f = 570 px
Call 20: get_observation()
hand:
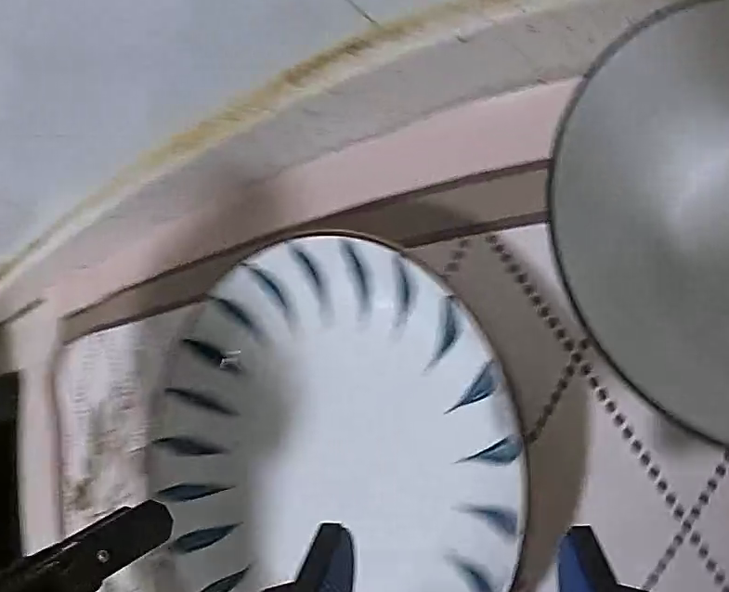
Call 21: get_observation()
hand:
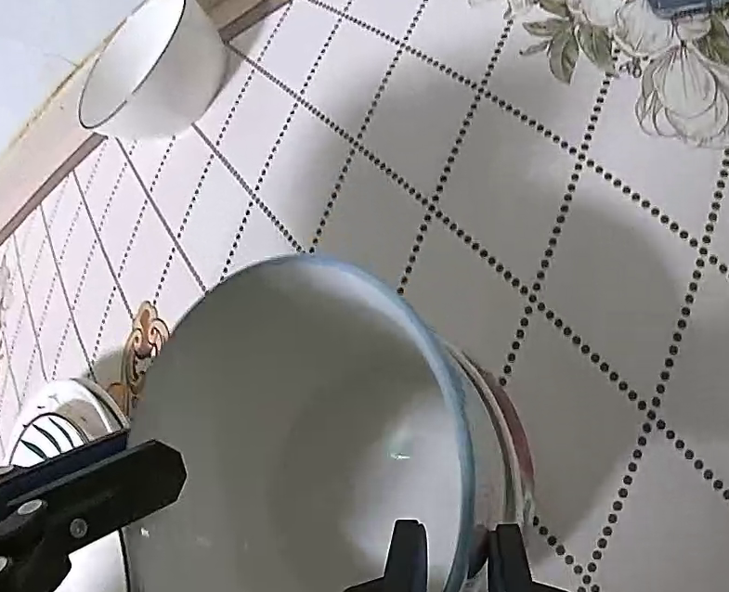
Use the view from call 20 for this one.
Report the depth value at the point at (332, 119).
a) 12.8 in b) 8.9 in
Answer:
b
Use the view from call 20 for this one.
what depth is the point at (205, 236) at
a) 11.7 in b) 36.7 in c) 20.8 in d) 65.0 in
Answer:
a
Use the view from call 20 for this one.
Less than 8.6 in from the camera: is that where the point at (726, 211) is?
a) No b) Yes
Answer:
b
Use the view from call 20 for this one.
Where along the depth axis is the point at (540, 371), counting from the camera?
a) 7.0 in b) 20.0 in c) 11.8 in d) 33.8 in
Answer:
a
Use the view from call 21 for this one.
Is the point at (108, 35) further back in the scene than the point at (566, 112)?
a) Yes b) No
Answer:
a
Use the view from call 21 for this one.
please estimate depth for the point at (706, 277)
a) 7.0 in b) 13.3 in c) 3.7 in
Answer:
a
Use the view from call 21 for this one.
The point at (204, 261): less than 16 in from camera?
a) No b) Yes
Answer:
b
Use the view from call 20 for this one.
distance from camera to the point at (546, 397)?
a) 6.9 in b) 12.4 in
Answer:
a
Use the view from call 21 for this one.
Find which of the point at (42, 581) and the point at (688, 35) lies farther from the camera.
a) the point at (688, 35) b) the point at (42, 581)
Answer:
a
